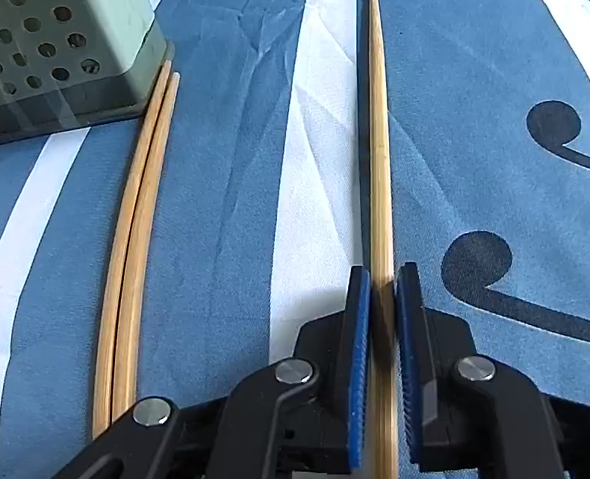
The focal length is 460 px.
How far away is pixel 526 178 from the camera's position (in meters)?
0.14

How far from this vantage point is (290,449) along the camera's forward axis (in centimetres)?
7.4

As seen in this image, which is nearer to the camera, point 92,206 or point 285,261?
point 285,261

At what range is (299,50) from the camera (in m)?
0.20

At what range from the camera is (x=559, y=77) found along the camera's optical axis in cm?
16.1

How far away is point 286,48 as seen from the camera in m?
0.20

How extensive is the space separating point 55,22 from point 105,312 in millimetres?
116

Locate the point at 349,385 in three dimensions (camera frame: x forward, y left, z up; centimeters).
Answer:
(8.2, -0.9, -2.7)

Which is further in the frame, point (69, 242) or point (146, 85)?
point (146, 85)

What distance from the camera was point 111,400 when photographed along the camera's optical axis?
126 mm

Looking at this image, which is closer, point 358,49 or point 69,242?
point 69,242

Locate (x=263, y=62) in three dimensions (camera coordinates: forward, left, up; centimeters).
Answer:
(20.1, 1.6, 8.0)

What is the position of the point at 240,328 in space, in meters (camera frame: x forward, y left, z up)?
(0.134, 0.016, -0.026)

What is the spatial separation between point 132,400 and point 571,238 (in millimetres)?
141

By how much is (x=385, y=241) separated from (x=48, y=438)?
0.13 meters

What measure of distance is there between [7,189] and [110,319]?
11.0cm

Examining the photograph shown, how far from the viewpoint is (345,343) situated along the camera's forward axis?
3.69 inches

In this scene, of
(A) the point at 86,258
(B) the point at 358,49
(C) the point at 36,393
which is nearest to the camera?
(C) the point at 36,393

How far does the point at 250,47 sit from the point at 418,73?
0.274ft

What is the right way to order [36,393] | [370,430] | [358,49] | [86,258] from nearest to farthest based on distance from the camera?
[370,430] → [36,393] → [86,258] → [358,49]

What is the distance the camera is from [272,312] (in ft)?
0.44

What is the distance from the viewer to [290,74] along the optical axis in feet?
0.63
